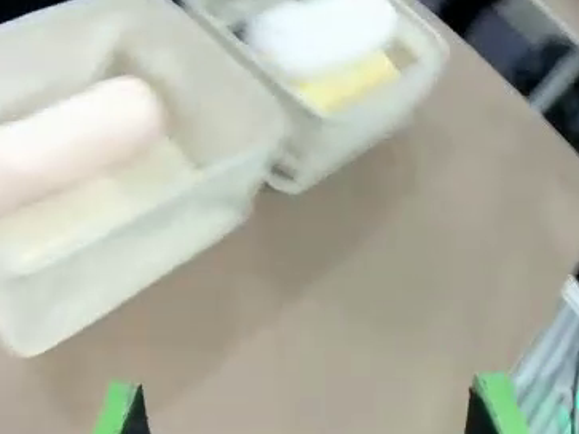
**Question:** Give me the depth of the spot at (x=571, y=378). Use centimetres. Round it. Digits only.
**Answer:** 83

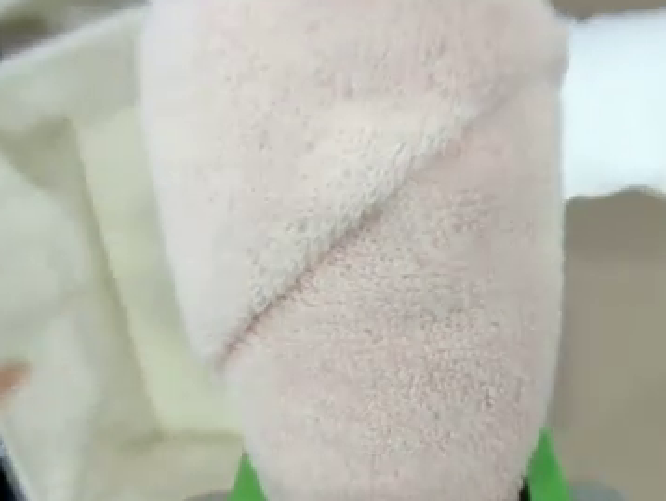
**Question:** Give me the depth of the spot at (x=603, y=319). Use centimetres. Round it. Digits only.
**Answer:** 35

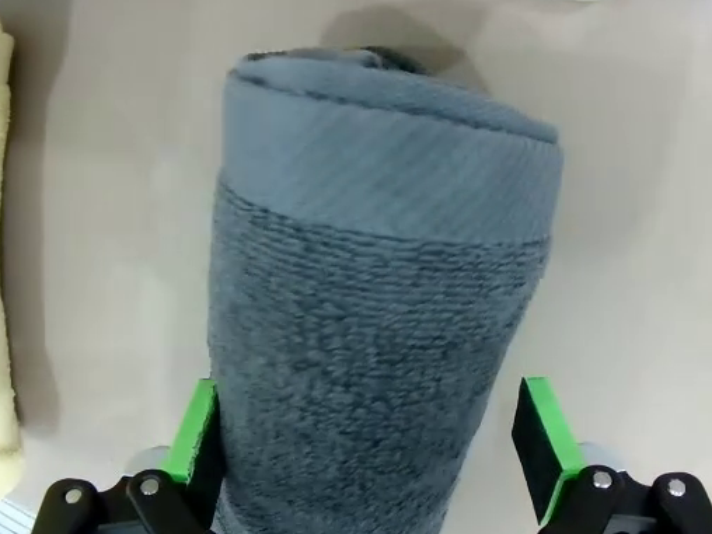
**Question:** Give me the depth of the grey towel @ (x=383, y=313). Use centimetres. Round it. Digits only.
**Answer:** 9

